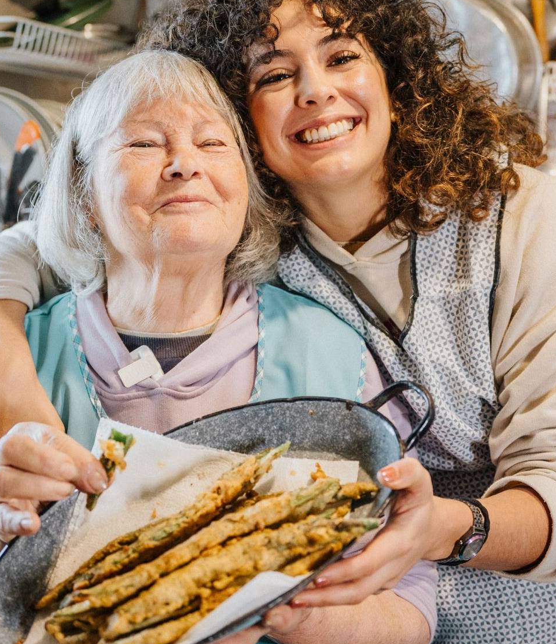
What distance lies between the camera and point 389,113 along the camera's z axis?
48.0 inches

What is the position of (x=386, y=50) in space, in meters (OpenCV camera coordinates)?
(0.15, -0.38, 1.23)

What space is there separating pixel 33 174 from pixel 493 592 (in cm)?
118

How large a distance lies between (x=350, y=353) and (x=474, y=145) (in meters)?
0.34

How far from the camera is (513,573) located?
1024 mm

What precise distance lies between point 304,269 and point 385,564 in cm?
55

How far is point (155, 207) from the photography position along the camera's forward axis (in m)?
1.07

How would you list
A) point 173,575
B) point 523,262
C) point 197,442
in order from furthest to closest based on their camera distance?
1. point 523,262
2. point 197,442
3. point 173,575

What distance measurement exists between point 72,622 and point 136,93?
67 centimetres

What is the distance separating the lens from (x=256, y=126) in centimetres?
120

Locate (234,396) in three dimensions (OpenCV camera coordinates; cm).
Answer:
(-6, 9, 112)

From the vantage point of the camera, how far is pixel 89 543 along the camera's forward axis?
0.83 metres

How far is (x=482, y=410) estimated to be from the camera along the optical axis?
115cm

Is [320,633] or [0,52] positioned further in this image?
[0,52]

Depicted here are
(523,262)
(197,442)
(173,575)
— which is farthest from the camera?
(523,262)

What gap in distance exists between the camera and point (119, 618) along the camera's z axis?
70 cm

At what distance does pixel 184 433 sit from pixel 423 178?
501 mm

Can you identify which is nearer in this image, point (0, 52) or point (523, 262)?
point (523, 262)

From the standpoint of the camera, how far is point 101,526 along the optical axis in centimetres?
84

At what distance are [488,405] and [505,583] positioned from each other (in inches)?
9.1

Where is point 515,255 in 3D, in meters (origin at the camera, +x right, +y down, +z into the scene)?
(0.29, -0.08, 1.10)

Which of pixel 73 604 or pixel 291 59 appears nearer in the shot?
pixel 73 604

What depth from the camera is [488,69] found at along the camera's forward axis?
6.24ft
